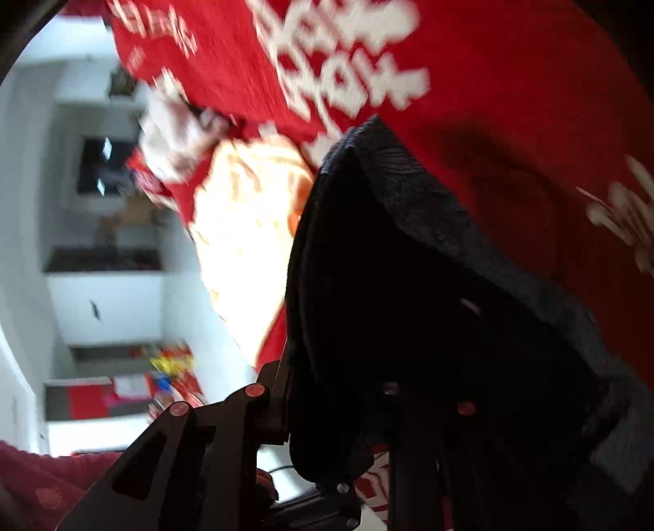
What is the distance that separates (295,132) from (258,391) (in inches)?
17.06

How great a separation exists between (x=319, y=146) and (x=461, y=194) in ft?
0.756

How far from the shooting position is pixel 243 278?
46.1 centimetres

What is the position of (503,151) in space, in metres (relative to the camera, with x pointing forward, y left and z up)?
(0.148, -0.152, 0.106)

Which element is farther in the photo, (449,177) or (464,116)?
(449,177)

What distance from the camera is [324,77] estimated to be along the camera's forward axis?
187 millimetres

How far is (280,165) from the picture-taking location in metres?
0.394

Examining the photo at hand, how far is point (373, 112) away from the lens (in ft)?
0.673

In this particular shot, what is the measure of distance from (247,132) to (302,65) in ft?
1.308

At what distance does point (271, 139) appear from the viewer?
1.419ft

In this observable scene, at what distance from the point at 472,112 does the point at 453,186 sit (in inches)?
3.65

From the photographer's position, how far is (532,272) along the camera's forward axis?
0.170 meters

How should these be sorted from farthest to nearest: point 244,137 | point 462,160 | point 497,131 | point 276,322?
point 244,137
point 276,322
point 462,160
point 497,131

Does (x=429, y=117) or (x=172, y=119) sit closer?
(x=429, y=117)

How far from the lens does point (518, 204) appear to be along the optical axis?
17.0cm

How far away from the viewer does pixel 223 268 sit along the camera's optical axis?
533 millimetres

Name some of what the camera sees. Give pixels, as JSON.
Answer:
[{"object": "red cloth", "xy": [511, 102]}, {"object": "pants", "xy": [409, 286]}]

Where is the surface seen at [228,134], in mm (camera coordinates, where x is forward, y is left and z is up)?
(576, 255, 395)
